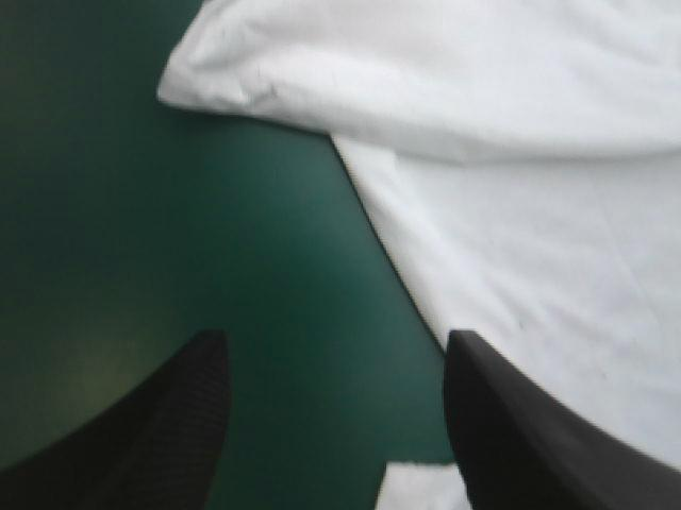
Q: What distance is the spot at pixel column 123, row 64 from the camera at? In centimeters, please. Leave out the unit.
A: 28.5
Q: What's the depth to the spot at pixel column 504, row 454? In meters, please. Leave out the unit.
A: 0.085
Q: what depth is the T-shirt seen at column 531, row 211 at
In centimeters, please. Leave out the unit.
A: 29.0
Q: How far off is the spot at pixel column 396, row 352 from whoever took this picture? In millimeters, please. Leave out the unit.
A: 286
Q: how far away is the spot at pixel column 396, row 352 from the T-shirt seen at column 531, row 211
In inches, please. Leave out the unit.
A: 4.2
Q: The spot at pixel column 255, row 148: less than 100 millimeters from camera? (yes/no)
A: no
